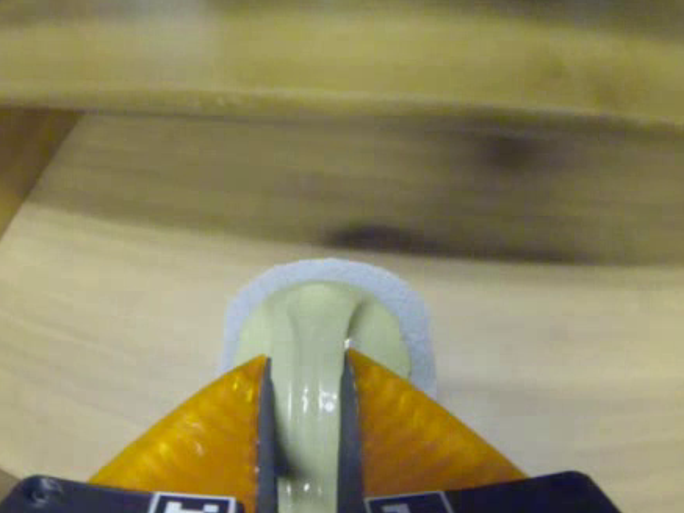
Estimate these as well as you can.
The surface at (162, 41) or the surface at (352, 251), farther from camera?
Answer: the surface at (352, 251)
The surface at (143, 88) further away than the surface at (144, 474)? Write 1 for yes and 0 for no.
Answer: 1
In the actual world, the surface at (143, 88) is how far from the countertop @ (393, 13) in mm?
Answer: around 98 mm
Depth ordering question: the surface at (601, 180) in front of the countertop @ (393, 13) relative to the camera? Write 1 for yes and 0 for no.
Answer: 0
